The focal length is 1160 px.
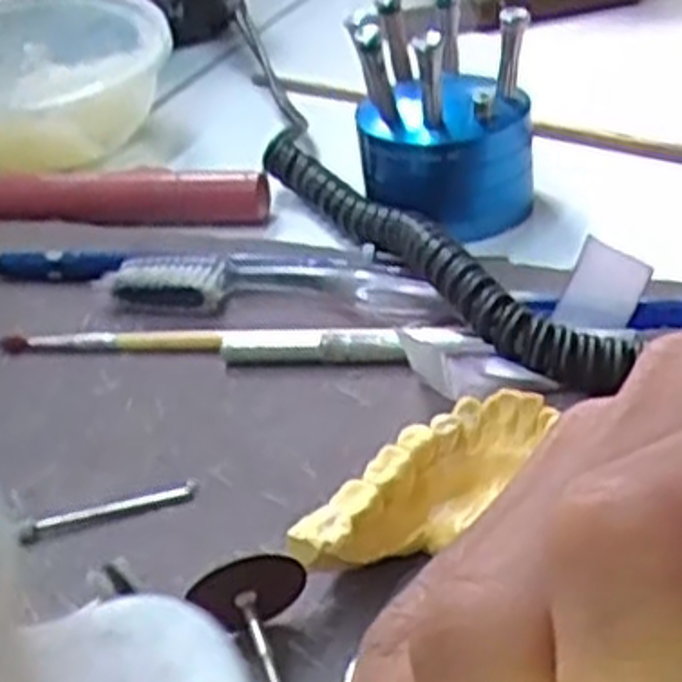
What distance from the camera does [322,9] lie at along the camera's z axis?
753mm

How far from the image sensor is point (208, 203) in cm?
41.5

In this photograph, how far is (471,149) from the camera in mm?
370

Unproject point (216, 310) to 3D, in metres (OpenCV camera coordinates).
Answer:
(-0.038, -0.009, 0.361)

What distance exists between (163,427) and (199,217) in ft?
0.40

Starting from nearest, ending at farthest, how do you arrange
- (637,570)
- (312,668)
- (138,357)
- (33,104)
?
1. (637,570)
2. (312,668)
3. (138,357)
4. (33,104)

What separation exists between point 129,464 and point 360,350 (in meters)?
0.07

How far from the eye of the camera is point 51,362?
0.35m

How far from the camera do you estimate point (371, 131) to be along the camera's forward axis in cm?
38.6

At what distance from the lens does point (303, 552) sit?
237mm

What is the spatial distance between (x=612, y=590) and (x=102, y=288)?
0.29 metres

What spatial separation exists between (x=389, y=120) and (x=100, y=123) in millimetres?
137

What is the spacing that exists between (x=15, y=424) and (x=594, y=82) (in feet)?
1.30

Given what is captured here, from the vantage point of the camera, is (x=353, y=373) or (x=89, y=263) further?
(x=89, y=263)

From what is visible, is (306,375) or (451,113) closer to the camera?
(306,375)

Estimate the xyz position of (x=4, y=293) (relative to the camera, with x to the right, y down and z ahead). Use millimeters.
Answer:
(-106, -15, 386)

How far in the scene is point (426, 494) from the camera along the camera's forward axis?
0.26 meters

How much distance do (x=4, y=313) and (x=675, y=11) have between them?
361mm

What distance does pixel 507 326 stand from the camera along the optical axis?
1.007 ft

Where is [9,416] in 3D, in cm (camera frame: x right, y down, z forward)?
(-9.1, 2.1, 33.5)

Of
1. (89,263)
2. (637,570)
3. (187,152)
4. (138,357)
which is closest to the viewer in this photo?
(637,570)

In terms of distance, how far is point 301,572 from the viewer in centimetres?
23.7

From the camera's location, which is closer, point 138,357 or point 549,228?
point 138,357
